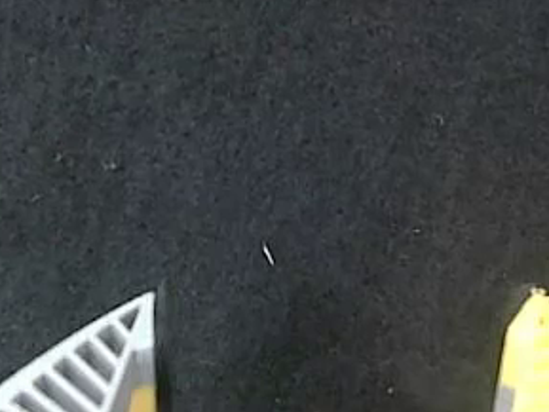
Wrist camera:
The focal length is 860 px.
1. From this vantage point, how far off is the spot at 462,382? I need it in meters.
around 0.167 m
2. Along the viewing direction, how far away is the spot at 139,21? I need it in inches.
around 7.0 in
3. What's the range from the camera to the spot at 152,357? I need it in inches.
around 4.7 in
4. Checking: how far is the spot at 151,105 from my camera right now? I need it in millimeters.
around 173 mm
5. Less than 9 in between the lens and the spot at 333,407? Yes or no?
yes
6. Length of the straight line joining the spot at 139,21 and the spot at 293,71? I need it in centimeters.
around 3.4 cm
